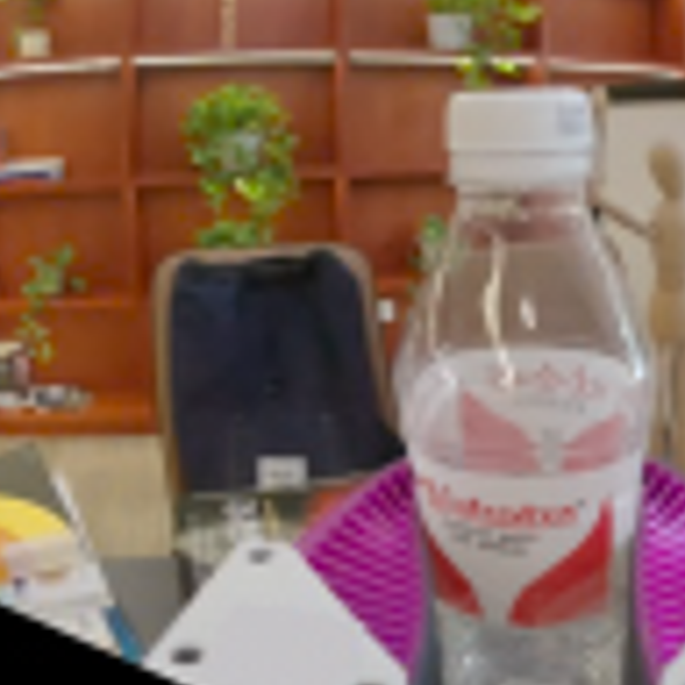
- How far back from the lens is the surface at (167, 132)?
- 86.3 in
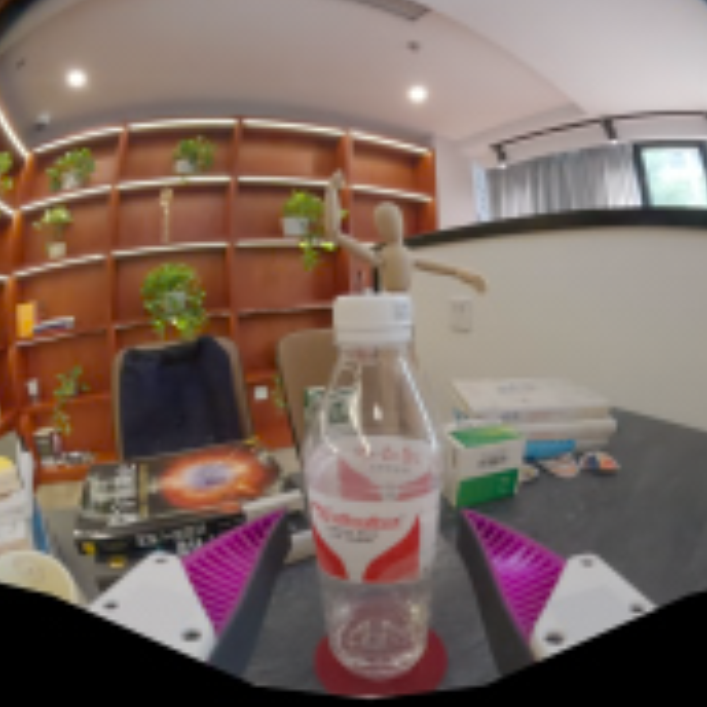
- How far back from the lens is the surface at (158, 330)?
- 71.2 in
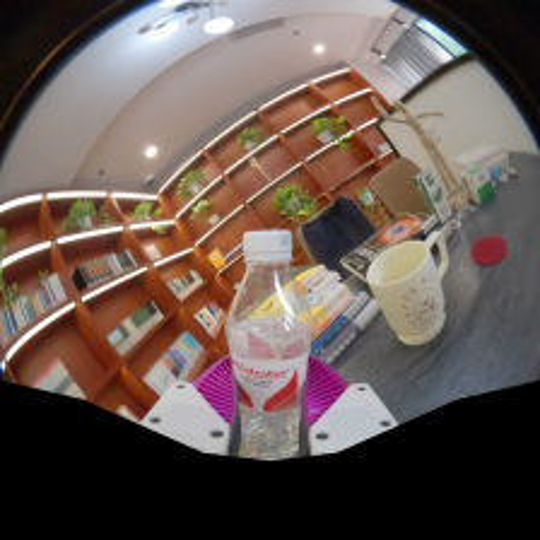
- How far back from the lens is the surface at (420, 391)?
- 6.1 in
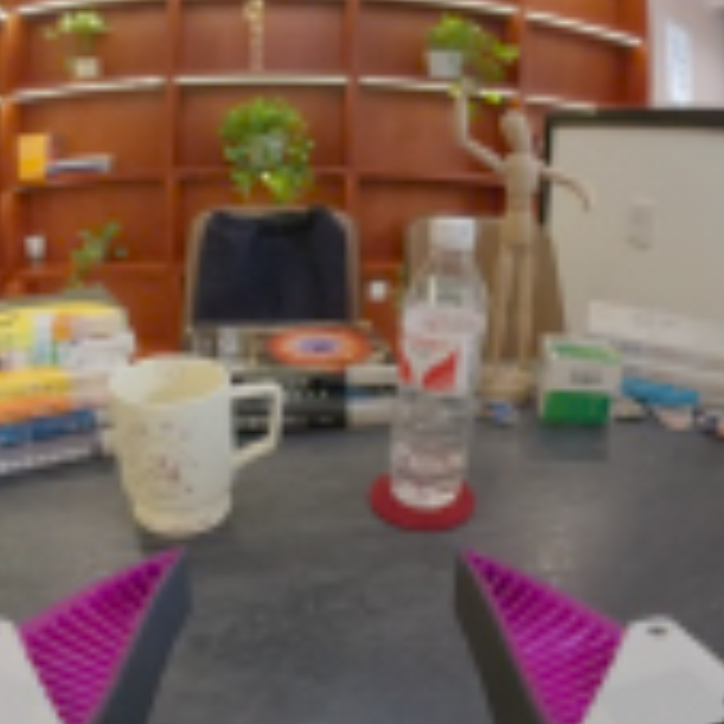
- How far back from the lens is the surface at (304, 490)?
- 18.0 in
